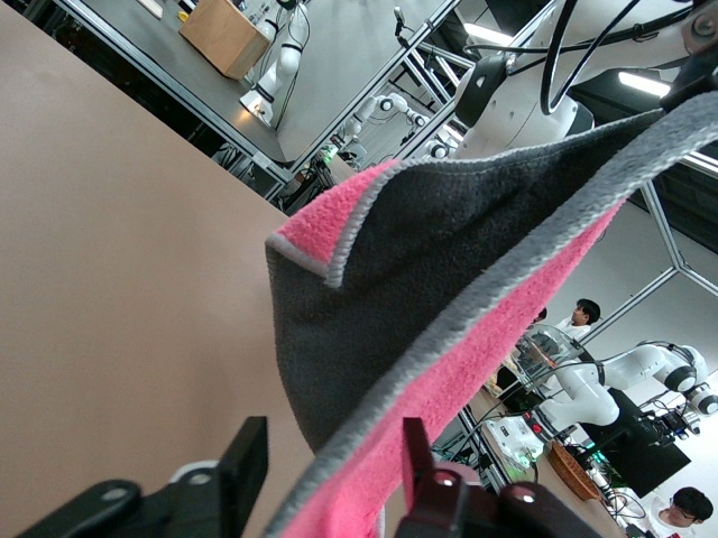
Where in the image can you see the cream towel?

This photo doesn't show any cream towel.

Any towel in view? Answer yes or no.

Yes

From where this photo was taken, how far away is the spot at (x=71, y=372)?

Estimated at 0.477 m.

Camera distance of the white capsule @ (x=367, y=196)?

I can't see the white capsule here.

